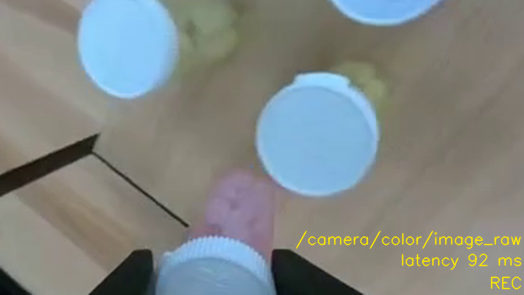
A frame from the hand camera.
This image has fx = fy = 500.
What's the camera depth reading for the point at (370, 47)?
Around 16.7 centimetres

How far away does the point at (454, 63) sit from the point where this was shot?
Around 16.1 centimetres

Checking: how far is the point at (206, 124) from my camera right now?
Around 19.0 centimetres

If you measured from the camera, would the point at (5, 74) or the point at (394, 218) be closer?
The point at (394, 218)

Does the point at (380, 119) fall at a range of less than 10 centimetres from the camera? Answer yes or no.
No

